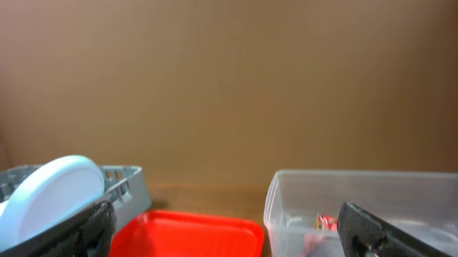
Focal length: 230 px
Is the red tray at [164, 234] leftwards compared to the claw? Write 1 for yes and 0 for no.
1
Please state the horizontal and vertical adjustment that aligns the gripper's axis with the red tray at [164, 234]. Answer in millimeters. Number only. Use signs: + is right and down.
-129, 324
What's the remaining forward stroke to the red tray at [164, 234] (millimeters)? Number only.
267
